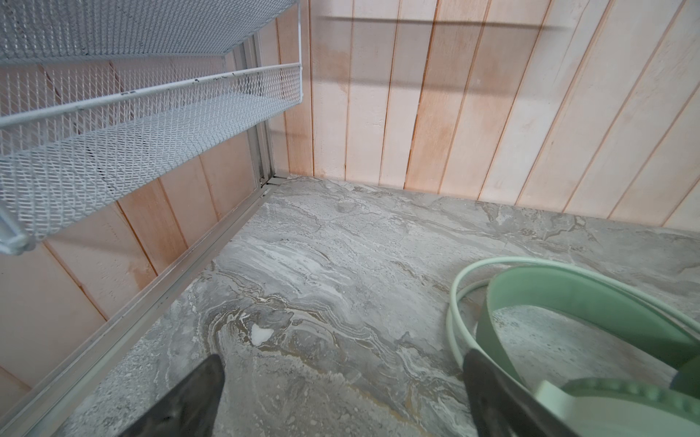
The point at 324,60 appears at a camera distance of 40.8 centimetres.
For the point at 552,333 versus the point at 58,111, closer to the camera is the point at 58,111.
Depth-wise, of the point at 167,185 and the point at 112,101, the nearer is the point at 112,101.
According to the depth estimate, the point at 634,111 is 35.0 centimetres from the camera.
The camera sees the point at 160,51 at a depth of 26.0 centimetres.
